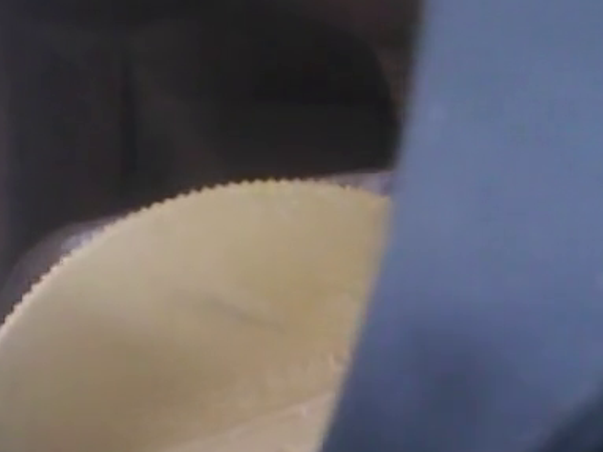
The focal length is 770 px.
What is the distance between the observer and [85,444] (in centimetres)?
9.3

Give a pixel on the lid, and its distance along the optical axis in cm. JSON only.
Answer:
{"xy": [167, 370], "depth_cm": 9.4}

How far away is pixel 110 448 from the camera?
9.3cm

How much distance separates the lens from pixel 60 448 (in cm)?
9.3

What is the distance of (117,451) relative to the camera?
0.306ft

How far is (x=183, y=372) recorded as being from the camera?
0.094 meters
